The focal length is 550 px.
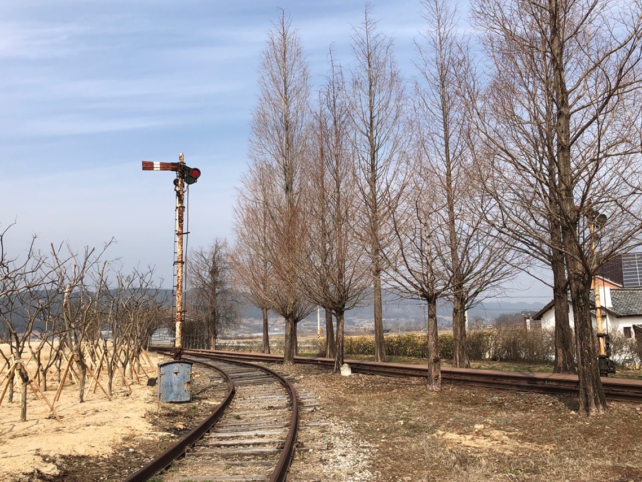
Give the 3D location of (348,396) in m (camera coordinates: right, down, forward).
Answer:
(0.66, 3.78, 13.50)

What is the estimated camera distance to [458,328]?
63.3 ft

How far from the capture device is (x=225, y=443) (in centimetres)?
844

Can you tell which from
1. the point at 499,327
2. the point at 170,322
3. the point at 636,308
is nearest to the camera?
the point at 499,327

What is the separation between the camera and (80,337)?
12520 mm

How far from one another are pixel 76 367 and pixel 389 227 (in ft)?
42.2

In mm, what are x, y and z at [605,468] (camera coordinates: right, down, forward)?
(3356, 2680, 6589)

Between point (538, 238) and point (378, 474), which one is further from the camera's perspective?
point (538, 238)

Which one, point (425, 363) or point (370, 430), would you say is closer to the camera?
point (370, 430)

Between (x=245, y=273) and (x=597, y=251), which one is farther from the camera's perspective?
(x=245, y=273)

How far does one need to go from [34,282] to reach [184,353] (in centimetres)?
2734

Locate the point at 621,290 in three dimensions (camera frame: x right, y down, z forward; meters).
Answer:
(19.66, 3.24, 36.35)

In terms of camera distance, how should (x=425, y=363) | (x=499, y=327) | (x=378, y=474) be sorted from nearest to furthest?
1. (x=378, y=474)
2. (x=425, y=363)
3. (x=499, y=327)

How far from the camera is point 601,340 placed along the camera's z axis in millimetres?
15342

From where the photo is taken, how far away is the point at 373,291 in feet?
64.8

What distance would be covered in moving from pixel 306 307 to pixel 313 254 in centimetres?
736

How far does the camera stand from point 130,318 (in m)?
18.7

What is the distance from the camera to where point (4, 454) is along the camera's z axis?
7.20m

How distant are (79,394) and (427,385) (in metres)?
8.48

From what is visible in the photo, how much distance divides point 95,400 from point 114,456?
6581 millimetres

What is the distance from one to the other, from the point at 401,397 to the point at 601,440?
5.35m

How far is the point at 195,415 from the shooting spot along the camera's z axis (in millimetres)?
11687

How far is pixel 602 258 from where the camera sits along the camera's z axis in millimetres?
9653
